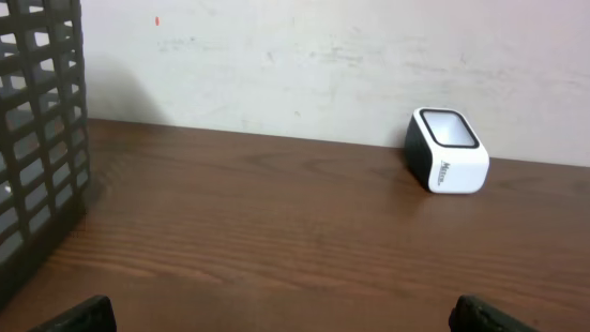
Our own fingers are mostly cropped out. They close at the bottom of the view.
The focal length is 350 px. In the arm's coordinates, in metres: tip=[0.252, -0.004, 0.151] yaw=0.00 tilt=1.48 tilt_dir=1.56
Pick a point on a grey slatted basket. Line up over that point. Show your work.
Grey slatted basket: at (12, 155)
Going straight down, the gripper lands: below the picture
Offset right in the picture ~ -0.183 m
Offset up in the picture ~ 0.155 m
Picture right, in the arm's axes = (cos(yaw), sin(yaw)) = (cos(0.00), sin(0.00)) = (1.000, 0.000)
Picture up, in the arm's axes = (-sin(yaw), cos(yaw)) = (0.000, 1.000)
Move = offset right * picture right + offset up * picture up = -0.183 * (1.000, 0.000) + 0.155 * (0.000, 1.000) = (-0.183, 0.155) m
Goal = tip + move = (0.252, -0.004) + (-0.183, 0.155) = (0.069, 0.151) m
Length of the move = sqrt((-0.183)**2 + 0.155**2) = 0.240 m
Lined up already (within 0.02 m)? 0.240 >= 0.02, so no
